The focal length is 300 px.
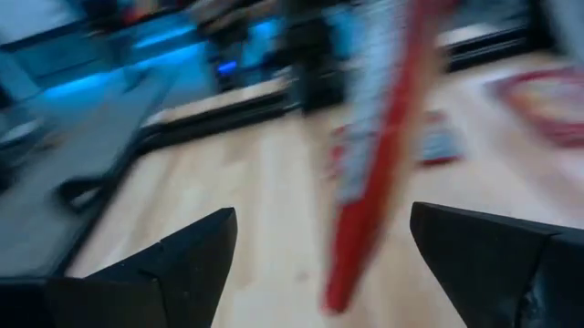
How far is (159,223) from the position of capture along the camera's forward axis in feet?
1.310

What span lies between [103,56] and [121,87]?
0.381 m

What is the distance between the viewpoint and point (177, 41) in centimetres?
344.4

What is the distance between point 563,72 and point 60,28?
168.01 inches

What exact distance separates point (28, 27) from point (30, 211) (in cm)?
244.1

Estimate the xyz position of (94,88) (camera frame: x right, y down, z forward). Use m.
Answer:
(-2.446, -0.957, 3.577)

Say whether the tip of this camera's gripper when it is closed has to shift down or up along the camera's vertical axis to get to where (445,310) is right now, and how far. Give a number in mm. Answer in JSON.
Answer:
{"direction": "down", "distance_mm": 93}

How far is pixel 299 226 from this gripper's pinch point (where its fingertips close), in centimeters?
23.0

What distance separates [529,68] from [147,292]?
59.0 cm

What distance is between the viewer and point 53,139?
284.8 centimetres

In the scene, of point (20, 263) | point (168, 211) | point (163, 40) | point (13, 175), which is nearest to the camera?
point (168, 211)

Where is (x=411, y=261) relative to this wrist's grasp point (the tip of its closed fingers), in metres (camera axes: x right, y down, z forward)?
(0.096, 0.067, 0.157)

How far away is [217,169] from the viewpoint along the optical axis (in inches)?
18.44

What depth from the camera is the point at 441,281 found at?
0.292 ft

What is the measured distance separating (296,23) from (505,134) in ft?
1.076

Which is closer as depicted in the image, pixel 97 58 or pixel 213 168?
pixel 213 168

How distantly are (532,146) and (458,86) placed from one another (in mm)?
179

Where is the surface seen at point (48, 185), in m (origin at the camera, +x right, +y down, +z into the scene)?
(-1.811, 0.136, 2.153)

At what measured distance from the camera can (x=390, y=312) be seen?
0.783 ft

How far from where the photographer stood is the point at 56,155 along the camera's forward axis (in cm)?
257.1

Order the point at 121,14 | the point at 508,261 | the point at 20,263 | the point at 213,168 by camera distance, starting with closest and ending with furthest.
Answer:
the point at 508,261, the point at 213,168, the point at 20,263, the point at 121,14

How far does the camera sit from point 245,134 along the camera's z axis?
531 millimetres

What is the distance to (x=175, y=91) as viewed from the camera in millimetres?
2994

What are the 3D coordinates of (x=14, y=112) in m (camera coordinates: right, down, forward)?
(-2.981, -0.580, 3.110)

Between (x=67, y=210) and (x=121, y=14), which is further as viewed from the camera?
(x=121, y=14)

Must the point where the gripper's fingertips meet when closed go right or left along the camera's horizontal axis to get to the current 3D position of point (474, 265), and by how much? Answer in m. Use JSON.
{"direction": "right", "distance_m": 0.035}

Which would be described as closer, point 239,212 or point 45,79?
point 239,212
